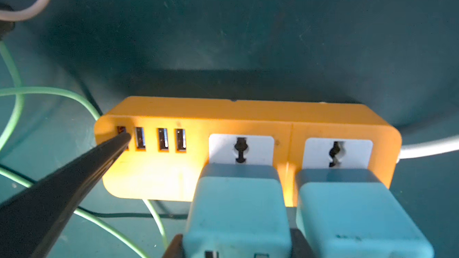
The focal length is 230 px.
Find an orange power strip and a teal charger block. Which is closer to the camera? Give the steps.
Orange power strip: at (155, 171), depth: about 12.9 cm
Teal charger block: at (237, 224), depth: about 8.7 cm
Comparison: 8.7 < 12.9
Answer: teal charger block
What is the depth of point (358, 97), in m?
0.145
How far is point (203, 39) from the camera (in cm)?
13.6
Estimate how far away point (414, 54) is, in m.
0.136
